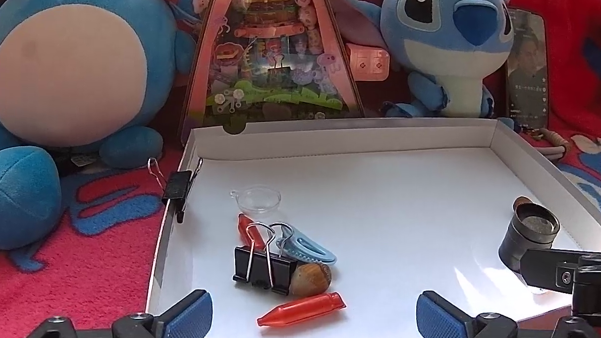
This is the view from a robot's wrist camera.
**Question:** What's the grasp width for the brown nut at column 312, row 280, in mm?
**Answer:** Probably around 21 mm.

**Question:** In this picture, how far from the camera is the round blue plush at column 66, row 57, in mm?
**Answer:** Maybe 233 mm.

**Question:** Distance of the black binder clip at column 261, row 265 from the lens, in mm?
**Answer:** 201 mm, roughly.

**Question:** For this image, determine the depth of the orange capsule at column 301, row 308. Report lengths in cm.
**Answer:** 18.3 cm from the camera.

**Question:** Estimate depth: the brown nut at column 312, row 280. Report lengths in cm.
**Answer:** The depth is 19.3 cm.

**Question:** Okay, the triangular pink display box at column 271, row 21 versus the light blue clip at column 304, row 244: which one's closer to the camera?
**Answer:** The light blue clip.

